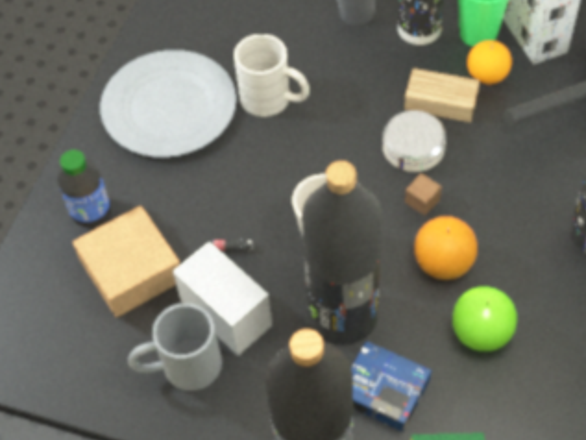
Is the camera closer to the bottle at 311,415 than to the spot at 85,261?
Options: No | Yes
Answer: Yes
Could you check which is nearer to the camera, the spot at 333,174 or the cube at 422,195?
Options: the spot at 333,174 | the cube at 422,195
Answer: the spot at 333,174
Can you tell me which is farther away, the spot at 193,350 or the spot at 39,143?
Options: the spot at 193,350 | the spot at 39,143
Answer: the spot at 39,143
How far is the mug at 183,339 from where the picture was taken?
Options: 0.64 m | 0.14 m | 0.30 m | 1.39 m
Answer: 1.39 m
Quick one: depth of the spot at 156,106?
Options: 1.60 m | 0.90 m
Answer: 1.60 m
